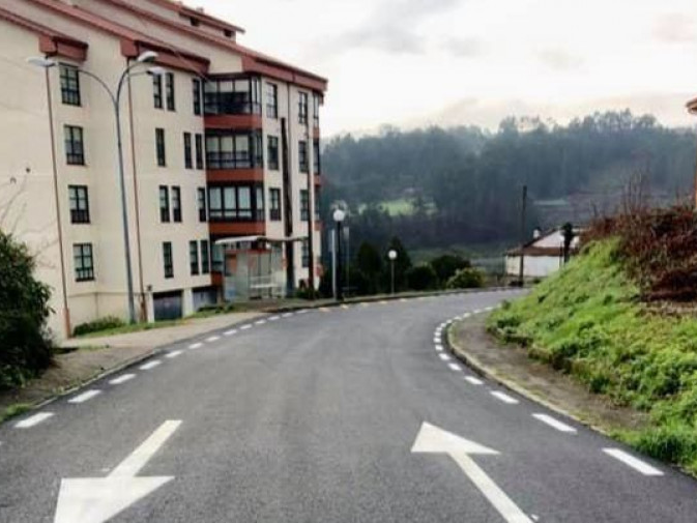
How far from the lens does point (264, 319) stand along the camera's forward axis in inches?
810

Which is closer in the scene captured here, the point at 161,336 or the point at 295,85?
the point at 161,336

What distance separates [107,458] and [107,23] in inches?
1181

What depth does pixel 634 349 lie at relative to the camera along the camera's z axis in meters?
8.24

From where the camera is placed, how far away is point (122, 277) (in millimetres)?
29900

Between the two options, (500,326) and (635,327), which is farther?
(500,326)

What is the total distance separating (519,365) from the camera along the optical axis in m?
10.7

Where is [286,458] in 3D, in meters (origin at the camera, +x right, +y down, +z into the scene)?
(-0.53, 1.68, 5.23)

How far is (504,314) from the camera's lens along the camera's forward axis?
16.1m

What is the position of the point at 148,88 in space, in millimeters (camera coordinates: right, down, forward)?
(-9840, -8515, 30087)

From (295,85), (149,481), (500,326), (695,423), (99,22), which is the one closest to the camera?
(149,481)

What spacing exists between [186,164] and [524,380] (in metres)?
27.2

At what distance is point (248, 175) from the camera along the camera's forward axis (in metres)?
34.2

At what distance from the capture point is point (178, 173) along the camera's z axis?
32321 mm

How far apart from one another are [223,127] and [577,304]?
2594 centimetres

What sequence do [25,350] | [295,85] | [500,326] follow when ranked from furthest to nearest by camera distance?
[295,85] > [500,326] > [25,350]

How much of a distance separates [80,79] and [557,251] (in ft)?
147

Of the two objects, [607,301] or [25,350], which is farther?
[607,301]

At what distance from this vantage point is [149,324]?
18.9 meters

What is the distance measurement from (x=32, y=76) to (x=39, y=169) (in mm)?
4068

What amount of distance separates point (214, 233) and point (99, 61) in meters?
10.7

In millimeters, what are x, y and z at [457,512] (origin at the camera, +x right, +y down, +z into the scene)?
(734, 1692, 4124)

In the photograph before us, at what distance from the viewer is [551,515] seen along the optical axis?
13.4 feet
